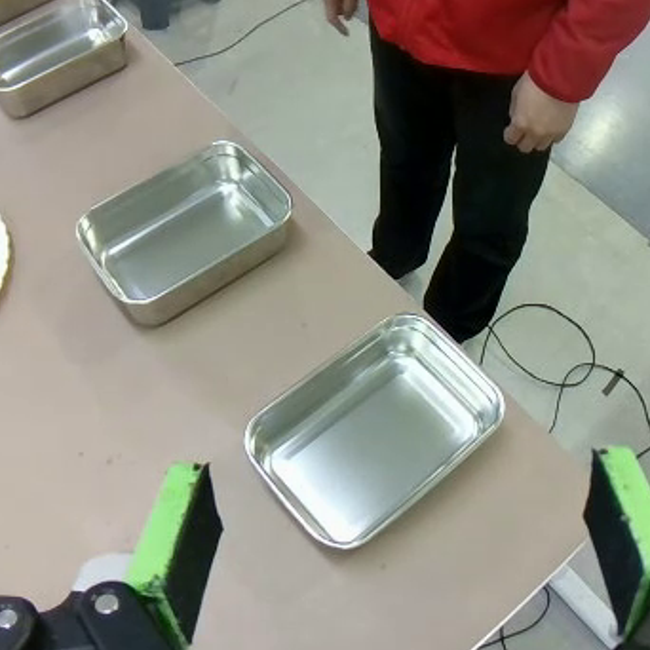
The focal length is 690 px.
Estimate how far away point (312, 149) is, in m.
2.001
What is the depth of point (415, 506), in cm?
53.2
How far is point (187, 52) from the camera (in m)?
2.235
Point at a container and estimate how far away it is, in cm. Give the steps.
Position in the image: (354, 445)
Opposite edges: (283, 501), (464, 356)
Span in the image = √((464 - 283)² + (501 - 356)²) = 232 px
Physical span ≈ 18.7 cm
Depth = focal length · physical span / span in the image = 690 · 18.7 / 232 = 55.6 cm
